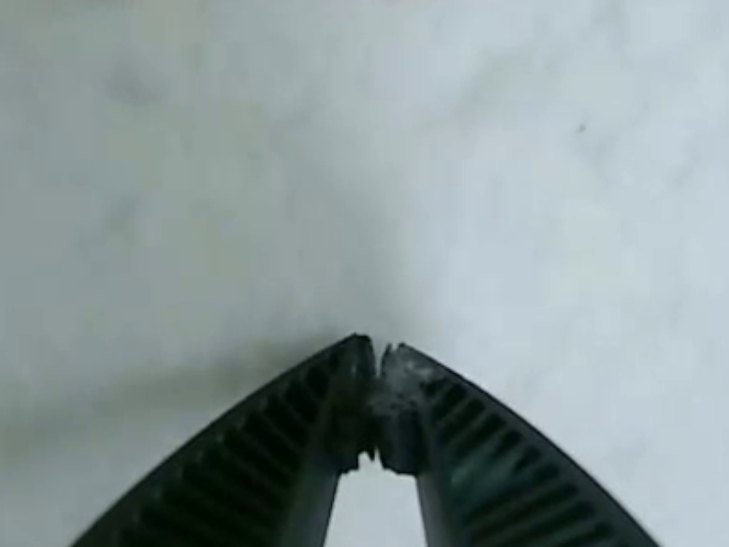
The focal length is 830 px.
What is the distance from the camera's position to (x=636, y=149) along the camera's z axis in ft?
0.487

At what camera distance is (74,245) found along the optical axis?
13.3cm

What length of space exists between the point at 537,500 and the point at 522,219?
0.061 m

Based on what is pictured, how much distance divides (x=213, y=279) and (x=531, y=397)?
0.062 meters

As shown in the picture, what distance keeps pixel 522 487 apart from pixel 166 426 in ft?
0.217

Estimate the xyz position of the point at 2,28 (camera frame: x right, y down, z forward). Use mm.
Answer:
(-52, -36, 126)

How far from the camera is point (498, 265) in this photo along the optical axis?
14.7cm

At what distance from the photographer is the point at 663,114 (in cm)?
14.8

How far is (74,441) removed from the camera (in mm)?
139

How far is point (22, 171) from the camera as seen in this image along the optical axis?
130mm

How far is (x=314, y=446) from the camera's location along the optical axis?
112 mm

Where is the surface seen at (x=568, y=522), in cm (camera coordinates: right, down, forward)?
(2.4, 2.9, 9.6)

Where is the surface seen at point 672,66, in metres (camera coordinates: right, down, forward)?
(0.056, -0.038, 0.147)

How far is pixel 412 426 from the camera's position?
0.119 meters

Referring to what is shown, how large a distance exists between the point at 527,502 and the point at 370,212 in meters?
0.060

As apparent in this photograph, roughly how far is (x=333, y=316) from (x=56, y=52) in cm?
5.9

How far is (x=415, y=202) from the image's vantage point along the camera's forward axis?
142mm

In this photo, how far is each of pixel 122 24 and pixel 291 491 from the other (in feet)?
0.244
